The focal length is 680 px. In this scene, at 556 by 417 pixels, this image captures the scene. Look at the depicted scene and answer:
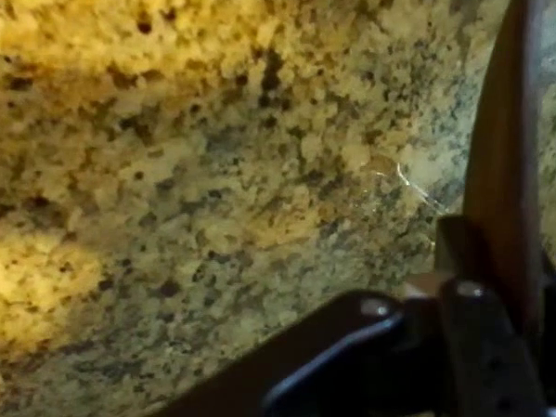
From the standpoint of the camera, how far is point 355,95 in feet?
0.916

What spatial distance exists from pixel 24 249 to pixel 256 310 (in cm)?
10.7

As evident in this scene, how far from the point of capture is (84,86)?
0.740 ft

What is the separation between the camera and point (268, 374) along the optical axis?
0.103 meters

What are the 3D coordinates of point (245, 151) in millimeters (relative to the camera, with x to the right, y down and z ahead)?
(-12, -22, 266)

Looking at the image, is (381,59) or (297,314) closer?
(381,59)

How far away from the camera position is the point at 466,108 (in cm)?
31.6

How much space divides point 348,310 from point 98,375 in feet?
0.630

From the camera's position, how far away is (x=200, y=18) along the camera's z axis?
0.233 m

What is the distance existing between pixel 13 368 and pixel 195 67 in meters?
0.129

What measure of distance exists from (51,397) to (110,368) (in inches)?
0.93

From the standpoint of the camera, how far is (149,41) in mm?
228

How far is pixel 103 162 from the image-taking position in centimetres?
24.1

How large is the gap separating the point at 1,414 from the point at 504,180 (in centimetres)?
21.6

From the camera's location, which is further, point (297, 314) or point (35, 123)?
point (297, 314)

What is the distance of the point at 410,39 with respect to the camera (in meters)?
0.279

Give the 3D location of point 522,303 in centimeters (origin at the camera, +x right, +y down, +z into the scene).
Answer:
(4.6, 1.8, 12.3)

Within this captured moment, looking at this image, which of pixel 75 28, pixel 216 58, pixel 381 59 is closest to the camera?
pixel 75 28

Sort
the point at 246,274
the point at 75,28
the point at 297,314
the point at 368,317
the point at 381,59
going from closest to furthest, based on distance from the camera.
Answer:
the point at 368,317 → the point at 75,28 → the point at 381,59 → the point at 246,274 → the point at 297,314

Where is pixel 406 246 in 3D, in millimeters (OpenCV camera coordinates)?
(66, 20, 344)

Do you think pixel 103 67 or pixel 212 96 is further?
pixel 212 96

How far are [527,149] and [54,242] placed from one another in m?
0.173

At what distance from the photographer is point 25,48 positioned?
212 mm
